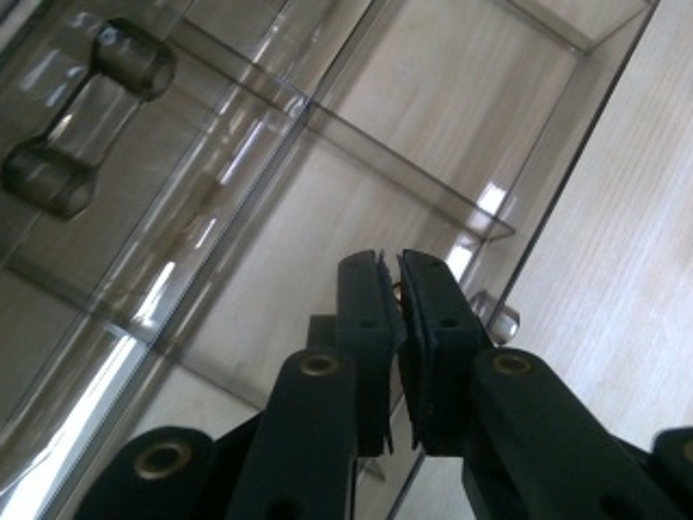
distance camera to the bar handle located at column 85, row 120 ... 81 mm.
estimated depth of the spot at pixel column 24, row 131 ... 75 mm.
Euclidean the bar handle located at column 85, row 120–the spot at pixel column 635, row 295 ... 155 mm.
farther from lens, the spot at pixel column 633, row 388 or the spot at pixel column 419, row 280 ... The spot at pixel column 633, row 388.
